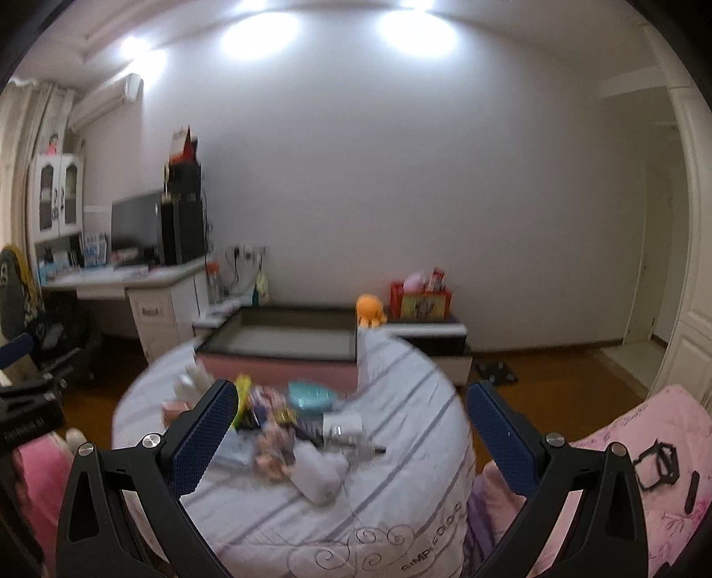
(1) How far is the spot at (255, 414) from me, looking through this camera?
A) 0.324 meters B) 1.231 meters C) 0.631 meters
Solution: A)
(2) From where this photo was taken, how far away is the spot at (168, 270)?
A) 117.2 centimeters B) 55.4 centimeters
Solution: A)
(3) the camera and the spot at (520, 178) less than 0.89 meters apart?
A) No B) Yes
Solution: A)
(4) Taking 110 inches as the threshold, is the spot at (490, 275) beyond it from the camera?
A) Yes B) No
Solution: B)
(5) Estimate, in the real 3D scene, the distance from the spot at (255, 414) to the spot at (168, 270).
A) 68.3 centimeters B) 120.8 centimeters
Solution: B)
